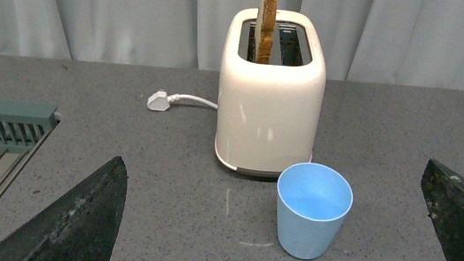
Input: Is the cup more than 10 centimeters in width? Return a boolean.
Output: false
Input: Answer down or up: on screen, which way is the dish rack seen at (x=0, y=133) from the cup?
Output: up
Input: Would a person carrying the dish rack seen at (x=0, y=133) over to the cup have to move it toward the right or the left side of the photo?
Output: right
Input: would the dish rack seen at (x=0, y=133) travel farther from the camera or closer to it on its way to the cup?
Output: closer
